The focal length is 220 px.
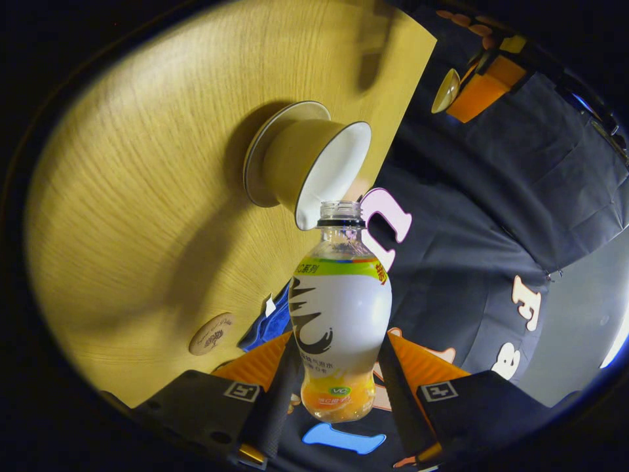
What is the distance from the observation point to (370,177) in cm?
64.3

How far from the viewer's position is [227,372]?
8.6cm

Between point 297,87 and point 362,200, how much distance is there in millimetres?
668

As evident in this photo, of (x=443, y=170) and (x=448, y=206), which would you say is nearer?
(x=443, y=170)

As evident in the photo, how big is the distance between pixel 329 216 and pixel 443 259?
36.38 inches

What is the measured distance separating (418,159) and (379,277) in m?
0.912

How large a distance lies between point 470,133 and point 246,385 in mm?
938

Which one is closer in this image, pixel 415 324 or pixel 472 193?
pixel 415 324

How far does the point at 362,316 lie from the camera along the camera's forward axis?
0.105m

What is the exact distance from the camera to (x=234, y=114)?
0.093m

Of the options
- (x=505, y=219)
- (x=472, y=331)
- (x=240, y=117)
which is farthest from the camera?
(x=505, y=219)

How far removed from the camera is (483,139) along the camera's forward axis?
52.8 centimetres

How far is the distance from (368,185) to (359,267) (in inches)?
25.88

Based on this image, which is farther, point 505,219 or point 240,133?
point 505,219

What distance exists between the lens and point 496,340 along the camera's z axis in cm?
56.7

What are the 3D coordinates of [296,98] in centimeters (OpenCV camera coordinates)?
(-1.7, -11.4, 12.3)

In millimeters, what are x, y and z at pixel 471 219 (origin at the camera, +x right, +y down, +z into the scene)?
(790, -104, 847)

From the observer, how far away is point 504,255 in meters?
0.811

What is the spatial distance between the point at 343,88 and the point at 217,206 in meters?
0.169

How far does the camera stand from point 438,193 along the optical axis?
87.3 centimetres

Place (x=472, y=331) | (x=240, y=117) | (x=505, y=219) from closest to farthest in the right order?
(x=240, y=117) → (x=472, y=331) → (x=505, y=219)

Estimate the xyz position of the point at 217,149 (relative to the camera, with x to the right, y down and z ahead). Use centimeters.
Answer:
(-5.9, -5.7, 10.5)

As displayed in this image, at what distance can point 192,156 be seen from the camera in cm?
9.2
